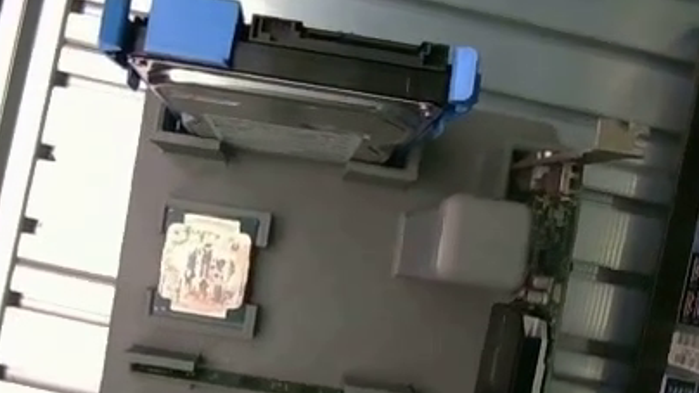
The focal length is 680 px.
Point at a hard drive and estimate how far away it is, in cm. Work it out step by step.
Location: (265, 85)
Edges: (101, 48), (454, 118)
Apparent size = sqrt((454 - 101)^2 + (118 - 48)^2) = 360 px
True size ≈ 11.4 cm
Distance = focal length * true size / apparent size = 680 * 11.4 / 360 = 21.5 cm
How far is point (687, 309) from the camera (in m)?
0.34
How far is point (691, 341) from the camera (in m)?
0.33
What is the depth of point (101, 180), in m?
0.36
